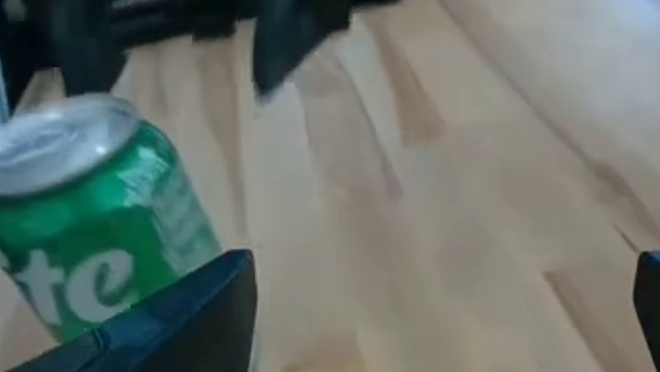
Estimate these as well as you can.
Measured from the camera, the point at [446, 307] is 28 cm away.
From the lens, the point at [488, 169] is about 35 cm away.
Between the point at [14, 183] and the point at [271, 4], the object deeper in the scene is the point at [271, 4].
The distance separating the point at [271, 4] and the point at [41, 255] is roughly 12 cm.
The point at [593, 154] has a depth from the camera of 34 cm.
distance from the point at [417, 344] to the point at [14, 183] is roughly 16 cm
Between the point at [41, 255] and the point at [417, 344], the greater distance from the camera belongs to the point at [417, 344].
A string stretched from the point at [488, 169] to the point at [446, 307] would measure 10 cm.
